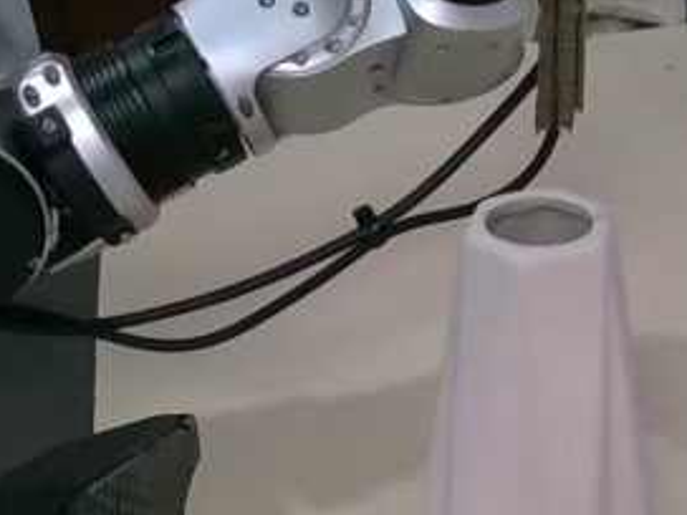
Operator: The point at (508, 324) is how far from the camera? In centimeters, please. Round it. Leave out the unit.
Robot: 28
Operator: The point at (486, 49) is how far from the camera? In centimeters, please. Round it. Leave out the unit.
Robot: 34
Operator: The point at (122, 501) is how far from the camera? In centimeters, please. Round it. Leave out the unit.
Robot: 8
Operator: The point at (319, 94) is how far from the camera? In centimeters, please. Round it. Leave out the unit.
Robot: 34
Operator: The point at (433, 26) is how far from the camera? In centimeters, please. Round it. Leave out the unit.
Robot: 33
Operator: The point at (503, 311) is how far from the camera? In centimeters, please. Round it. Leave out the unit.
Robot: 27
